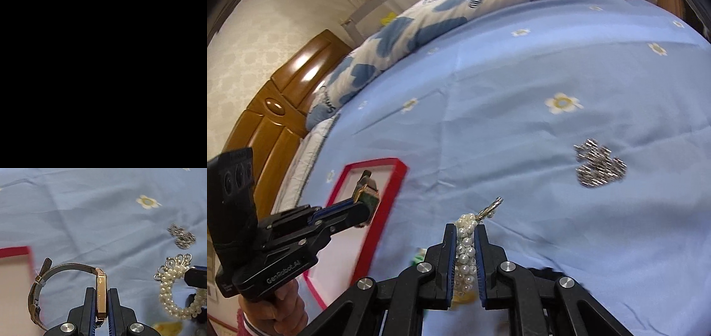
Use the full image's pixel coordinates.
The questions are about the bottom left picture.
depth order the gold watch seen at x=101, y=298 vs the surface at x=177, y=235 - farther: surface at x=177, y=235
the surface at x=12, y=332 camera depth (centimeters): 17.7
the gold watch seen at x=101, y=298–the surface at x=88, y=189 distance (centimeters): 27.8
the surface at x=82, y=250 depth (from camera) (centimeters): 26.1
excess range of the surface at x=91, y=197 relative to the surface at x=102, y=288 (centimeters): 21.3
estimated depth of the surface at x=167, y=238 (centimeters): 30.9
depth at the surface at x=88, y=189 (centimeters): 34.1
